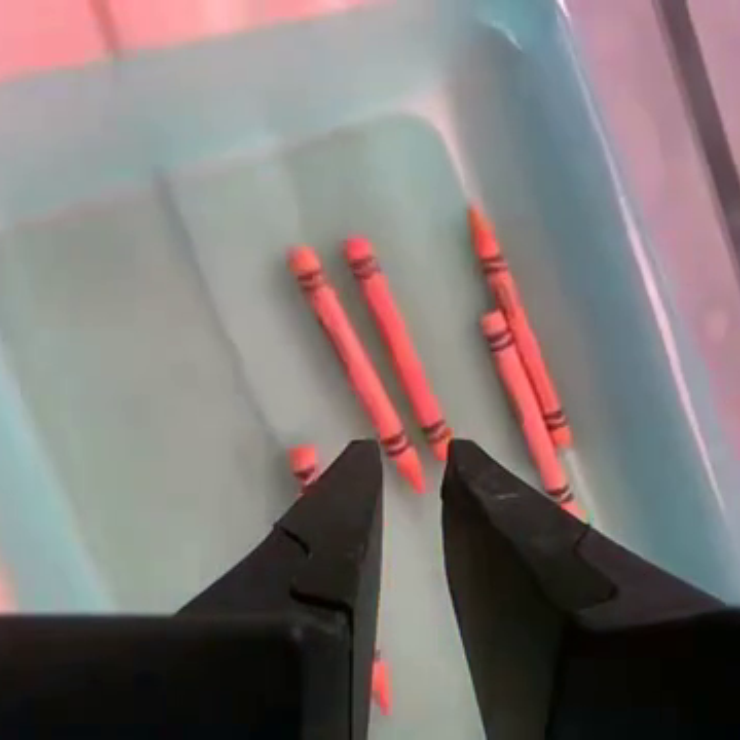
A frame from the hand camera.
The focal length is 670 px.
Distance from the end of the fingers to the teal tray at [79, 204], please. Report lengths in centimetres.
Answer: 15.1
Are the jaws nearer the red crayon at [307, 268] or the orange crayon at [494, 264]?
Answer: red crayon
